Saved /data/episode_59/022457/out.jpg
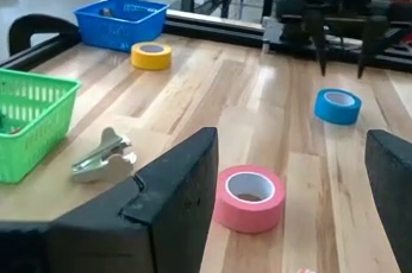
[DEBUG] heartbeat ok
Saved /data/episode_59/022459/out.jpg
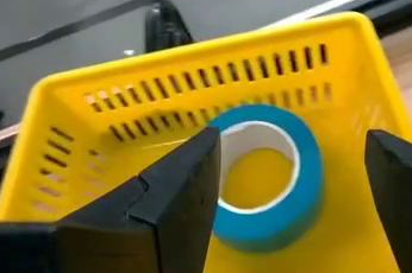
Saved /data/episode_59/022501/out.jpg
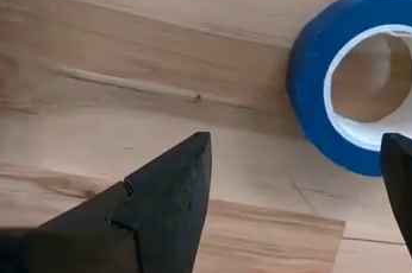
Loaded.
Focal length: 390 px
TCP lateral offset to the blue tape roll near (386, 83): Right by 4 centimetres
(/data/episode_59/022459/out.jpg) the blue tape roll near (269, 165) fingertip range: 8 centimetres
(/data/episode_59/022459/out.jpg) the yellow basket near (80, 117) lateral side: Left
